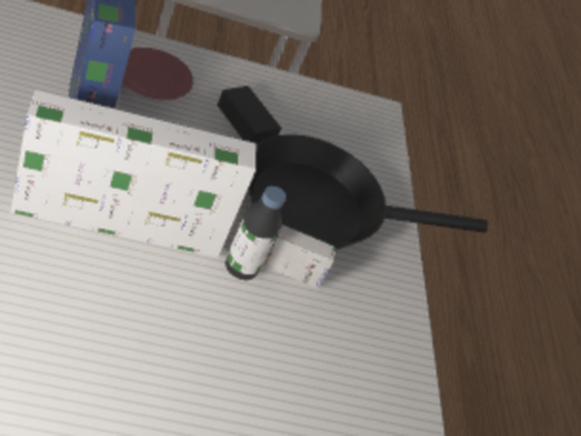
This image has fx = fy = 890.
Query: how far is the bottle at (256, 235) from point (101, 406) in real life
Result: 1 foot
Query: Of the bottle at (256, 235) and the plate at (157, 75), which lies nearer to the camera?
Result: the bottle
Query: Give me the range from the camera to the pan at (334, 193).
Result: 5 feet
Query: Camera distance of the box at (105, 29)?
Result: 4 feet
